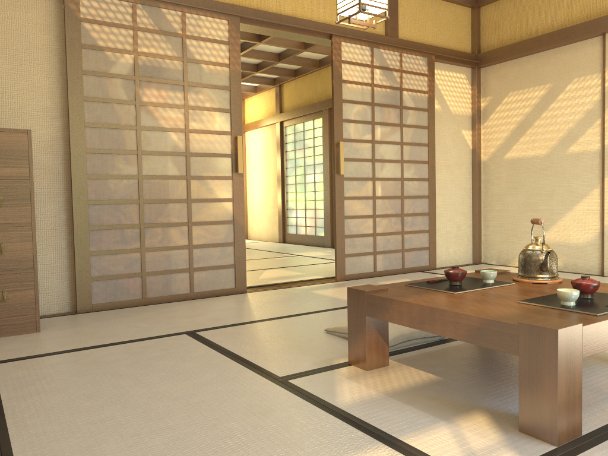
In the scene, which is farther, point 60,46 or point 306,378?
point 60,46

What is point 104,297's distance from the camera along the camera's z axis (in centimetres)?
378

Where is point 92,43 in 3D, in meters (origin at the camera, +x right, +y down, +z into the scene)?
(-1.48, -1.29, 3.68)

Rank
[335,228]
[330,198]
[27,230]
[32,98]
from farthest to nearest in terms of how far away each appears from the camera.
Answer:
[330,198], [335,228], [32,98], [27,230]

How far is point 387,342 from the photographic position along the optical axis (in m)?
2.34

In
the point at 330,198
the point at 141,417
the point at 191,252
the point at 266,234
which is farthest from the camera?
the point at 266,234

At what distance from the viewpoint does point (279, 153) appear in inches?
382

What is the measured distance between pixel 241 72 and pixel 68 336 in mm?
7005

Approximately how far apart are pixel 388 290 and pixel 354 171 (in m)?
2.80

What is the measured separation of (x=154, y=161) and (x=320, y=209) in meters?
5.03

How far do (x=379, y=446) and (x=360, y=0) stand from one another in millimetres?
2408

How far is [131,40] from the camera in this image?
3828 millimetres

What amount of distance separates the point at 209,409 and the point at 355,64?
386cm

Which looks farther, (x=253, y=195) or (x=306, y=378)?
(x=253, y=195)

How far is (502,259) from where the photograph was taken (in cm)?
588

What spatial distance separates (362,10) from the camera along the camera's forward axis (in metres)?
3.14

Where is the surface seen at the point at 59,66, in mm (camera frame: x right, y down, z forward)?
(-1703, -1121, 3662)

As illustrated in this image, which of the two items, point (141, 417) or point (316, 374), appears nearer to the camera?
point (141, 417)

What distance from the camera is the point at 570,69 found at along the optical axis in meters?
5.14

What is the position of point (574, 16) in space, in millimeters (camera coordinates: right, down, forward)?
(2594, -2024, 5050)

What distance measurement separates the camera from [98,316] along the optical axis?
3.52 meters

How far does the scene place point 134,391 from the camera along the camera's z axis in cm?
209

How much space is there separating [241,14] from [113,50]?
114 cm
